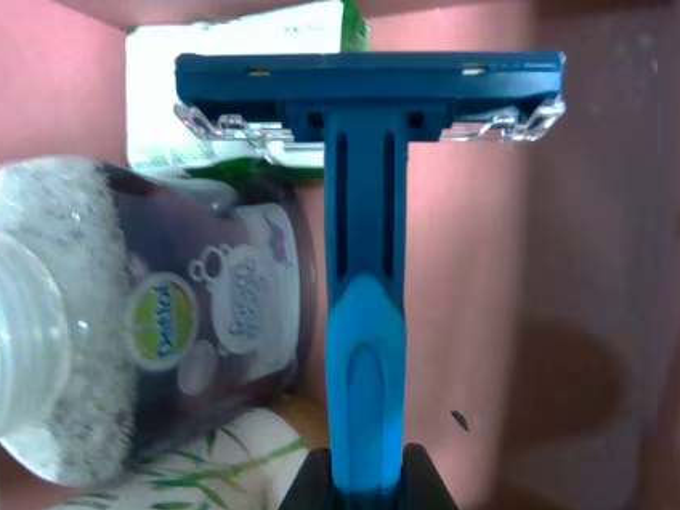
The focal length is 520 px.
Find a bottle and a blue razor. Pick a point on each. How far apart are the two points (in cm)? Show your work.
Bottle: at (72, 329), depth ≈ 10.7 cm
Blue razor: at (366, 103), depth ≈ 6.7 cm
Difference in the image plane ≈ 6.8 cm
Depth difference = 10.7 − 6.7 = 4.0 cm
Straight-line distance = √(difference in the image plane² + depth difference²) = √(6.8² + 4.0²) = 7.9 cm
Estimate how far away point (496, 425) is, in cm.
17.9
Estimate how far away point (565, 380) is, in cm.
16.8
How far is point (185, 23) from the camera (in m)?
0.180
